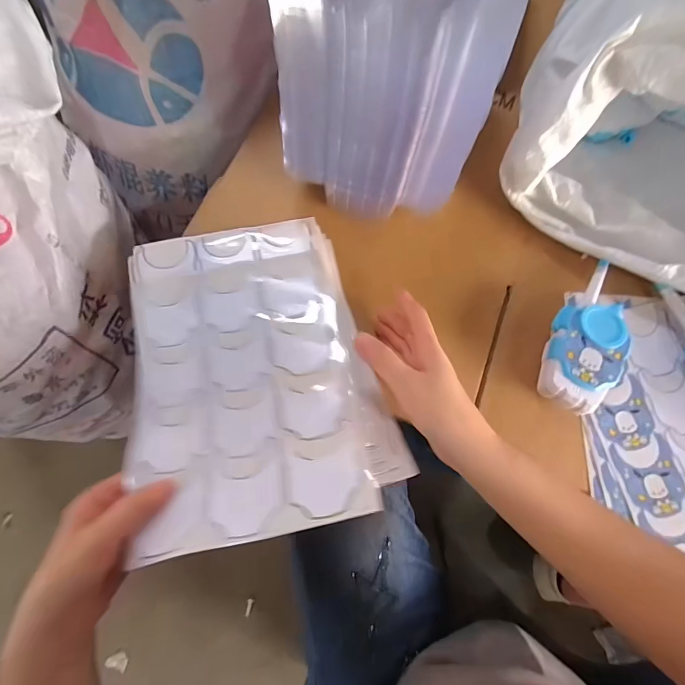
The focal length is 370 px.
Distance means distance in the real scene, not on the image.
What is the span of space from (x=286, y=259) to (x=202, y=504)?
238 mm

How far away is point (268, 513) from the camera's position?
27.5cm

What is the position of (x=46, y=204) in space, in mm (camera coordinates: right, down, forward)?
(-277, -129, 350)

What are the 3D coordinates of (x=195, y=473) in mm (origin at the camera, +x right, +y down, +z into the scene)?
(-117, 105, 297)

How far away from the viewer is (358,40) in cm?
26.5

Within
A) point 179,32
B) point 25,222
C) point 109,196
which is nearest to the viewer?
point 25,222

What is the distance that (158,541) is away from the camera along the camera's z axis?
268 millimetres

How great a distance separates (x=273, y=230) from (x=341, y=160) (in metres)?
0.10

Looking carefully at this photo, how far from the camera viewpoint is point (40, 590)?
0.808ft

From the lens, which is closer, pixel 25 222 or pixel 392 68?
pixel 392 68

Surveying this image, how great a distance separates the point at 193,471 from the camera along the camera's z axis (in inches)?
11.75

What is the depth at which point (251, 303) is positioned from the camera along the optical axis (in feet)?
1.21

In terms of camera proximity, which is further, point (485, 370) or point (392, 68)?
point (485, 370)

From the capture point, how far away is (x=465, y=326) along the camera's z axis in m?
0.39

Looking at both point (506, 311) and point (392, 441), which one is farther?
point (506, 311)

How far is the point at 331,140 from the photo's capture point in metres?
0.34

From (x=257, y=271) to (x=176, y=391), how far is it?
0.459ft

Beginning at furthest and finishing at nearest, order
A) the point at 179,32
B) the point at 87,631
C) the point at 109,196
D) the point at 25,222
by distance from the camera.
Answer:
the point at 109,196, the point at 179,32, the point at 25,222, the point at 87,631

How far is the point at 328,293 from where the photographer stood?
1.232 feet

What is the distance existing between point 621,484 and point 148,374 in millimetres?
451

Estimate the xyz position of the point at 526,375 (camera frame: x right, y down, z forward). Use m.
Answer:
(0.184, 0.033, 0.373)

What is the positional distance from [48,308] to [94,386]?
5.60 inches

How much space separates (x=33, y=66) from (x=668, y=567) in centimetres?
60.2
